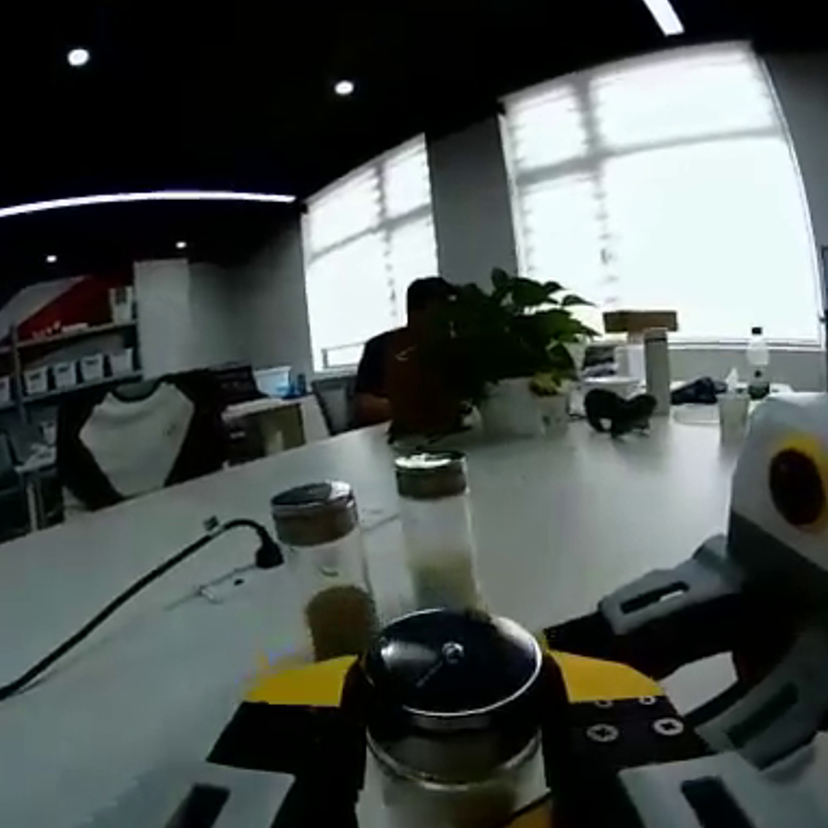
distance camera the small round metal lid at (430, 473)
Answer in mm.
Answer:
Its depth is about 321mm.
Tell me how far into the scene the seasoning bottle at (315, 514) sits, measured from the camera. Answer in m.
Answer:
Close to 0.260m.
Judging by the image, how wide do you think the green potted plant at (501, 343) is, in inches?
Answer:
Roughly 11.9in.
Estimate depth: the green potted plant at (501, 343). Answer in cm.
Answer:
93.2cm.
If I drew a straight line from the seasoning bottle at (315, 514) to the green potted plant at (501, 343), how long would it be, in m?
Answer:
roughly 0.748m
